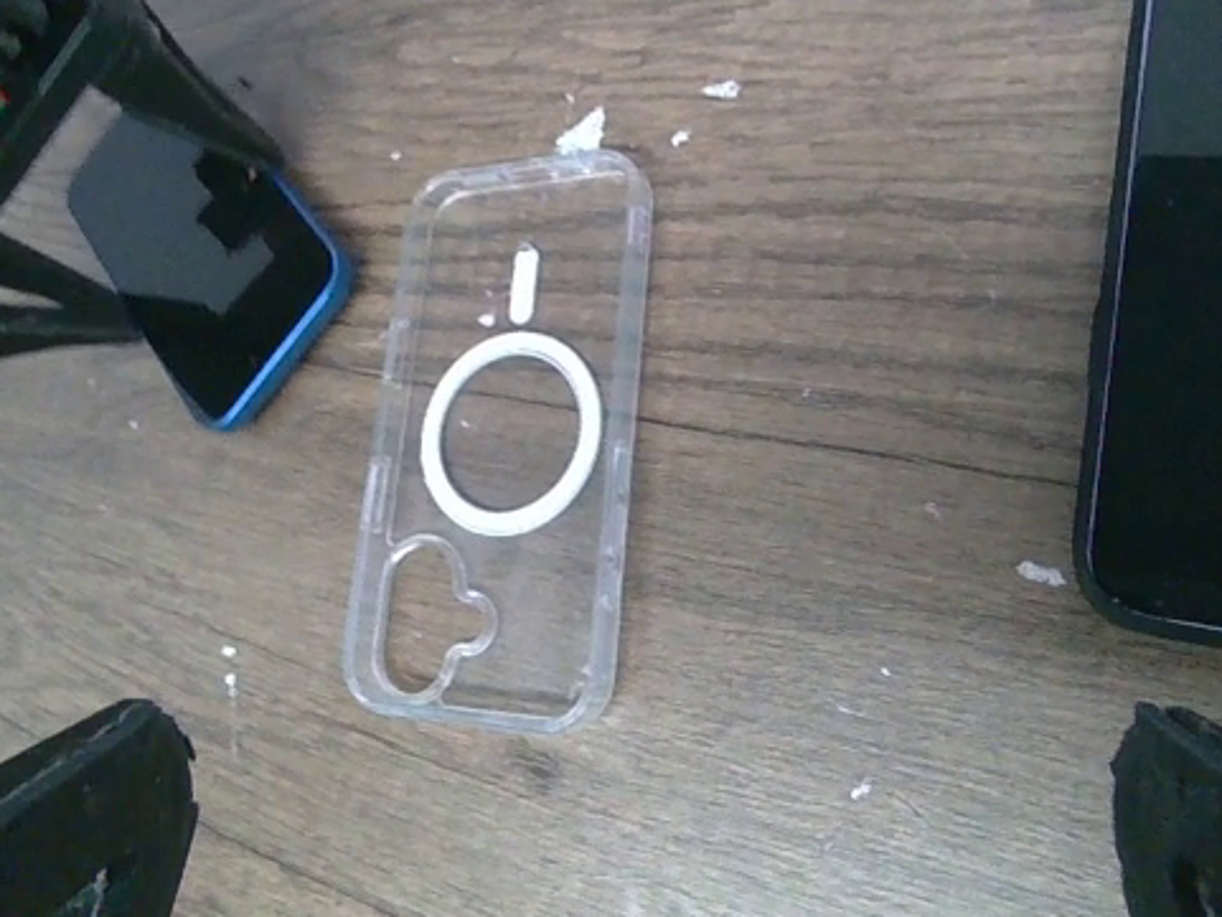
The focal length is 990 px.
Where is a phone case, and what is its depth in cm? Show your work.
Pixel: (529, 252)
Edges: (475, 725), (520, 163)
Apparent size = sqrt((520 - 475)^2 + (725 - 163)^2) = 564 px
Actual size ≈ 15.7 cm
Distance from the camera = focal length * actual size / apparent size = 990 * 15.7 / 564 = 27.6 cm
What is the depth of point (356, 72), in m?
0.329
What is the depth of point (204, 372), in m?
0.312
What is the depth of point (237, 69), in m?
0.356
